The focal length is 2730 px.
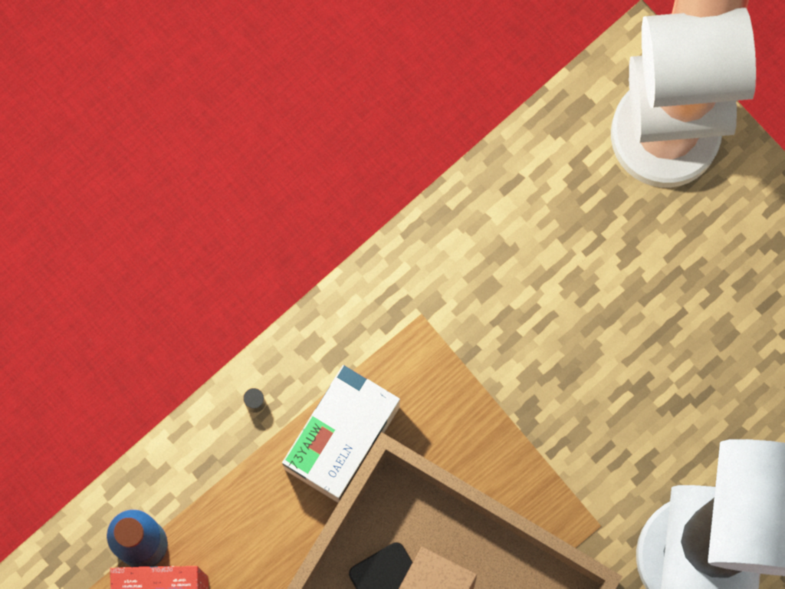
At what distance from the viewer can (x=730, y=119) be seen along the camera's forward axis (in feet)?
9.360

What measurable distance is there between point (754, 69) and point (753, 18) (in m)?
1.230

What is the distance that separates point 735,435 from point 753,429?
0.86 inches

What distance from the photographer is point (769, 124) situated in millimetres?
3876

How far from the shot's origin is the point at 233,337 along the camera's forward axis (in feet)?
12.551

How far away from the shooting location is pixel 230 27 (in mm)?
3899

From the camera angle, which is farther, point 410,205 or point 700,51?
point 410,205

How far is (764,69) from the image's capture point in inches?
153.11

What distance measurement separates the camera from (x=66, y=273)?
3840mm

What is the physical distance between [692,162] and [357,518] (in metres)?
0.539

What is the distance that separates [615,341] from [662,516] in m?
0.205

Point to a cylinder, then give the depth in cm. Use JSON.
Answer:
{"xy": [254, 399], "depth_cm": 298.3}

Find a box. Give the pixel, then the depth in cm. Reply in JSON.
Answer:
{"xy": [341, 433], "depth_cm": 294.2}

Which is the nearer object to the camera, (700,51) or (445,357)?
(700,51)

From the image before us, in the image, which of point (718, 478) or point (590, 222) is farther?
point (590, 222)

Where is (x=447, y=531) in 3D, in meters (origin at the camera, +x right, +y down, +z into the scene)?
(0.060, 0.259, 2.993)

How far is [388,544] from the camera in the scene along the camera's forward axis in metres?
2.990

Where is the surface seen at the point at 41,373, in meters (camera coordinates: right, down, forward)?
(-0.491, 0.111, 3.817)

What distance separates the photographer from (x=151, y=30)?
3898 mm
